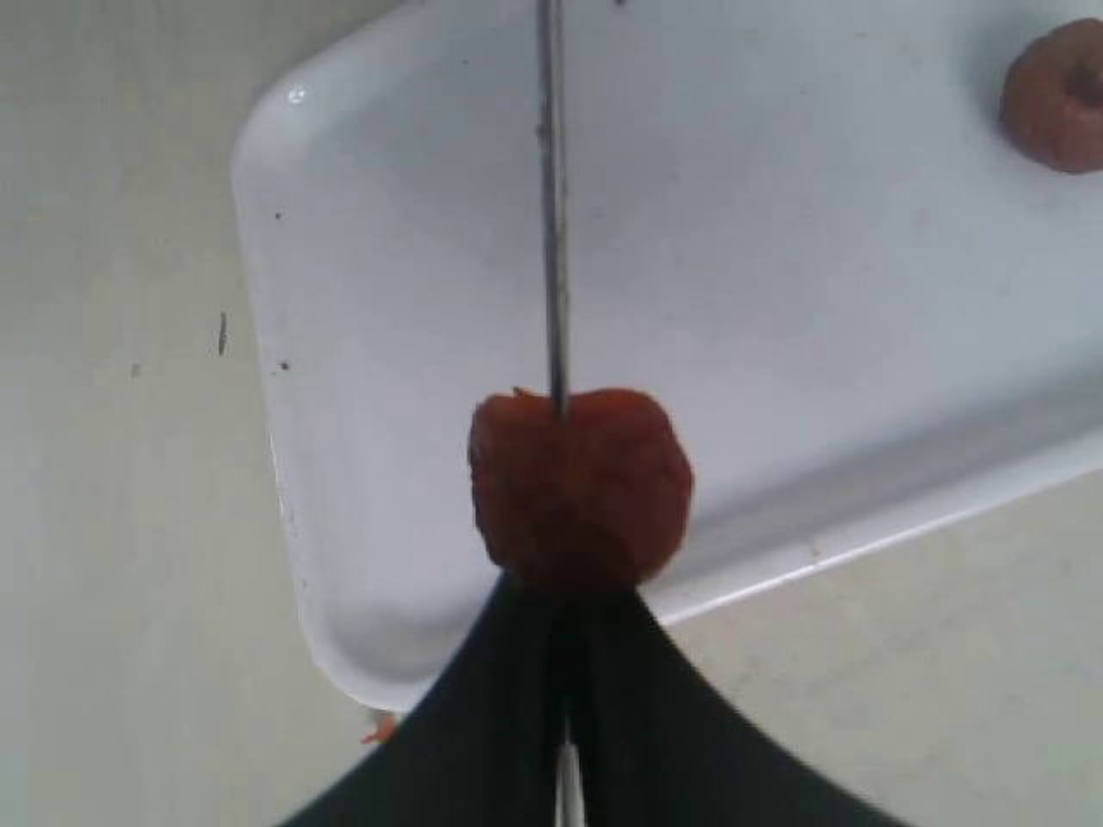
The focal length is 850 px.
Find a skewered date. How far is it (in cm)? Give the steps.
Location: (581, 488)
Endpoints: (473, 492), (692, 488)
Span in pixels = √((692 - 473)² + (492 - 488)²) = 219 px
Actual span ≈ 2.7 cm
Distance = focal length · actual span / span in pixels = 850 · 2.7 / 219 = 10.5 cm
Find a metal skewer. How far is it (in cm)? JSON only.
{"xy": [552, 207], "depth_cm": 22.3}
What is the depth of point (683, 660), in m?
0.087
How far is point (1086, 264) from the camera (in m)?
0.175
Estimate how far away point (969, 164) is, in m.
0.190
